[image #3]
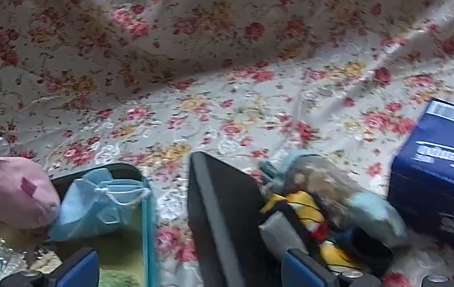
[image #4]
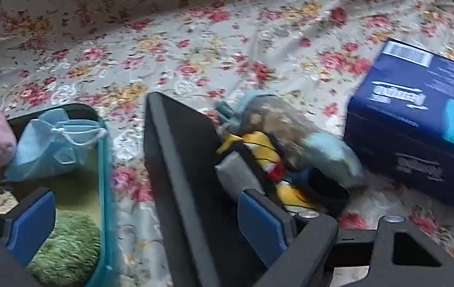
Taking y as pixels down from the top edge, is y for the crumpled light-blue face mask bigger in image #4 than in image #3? No.
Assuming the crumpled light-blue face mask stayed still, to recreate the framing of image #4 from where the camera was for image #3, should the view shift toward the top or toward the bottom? Toward the bottom.
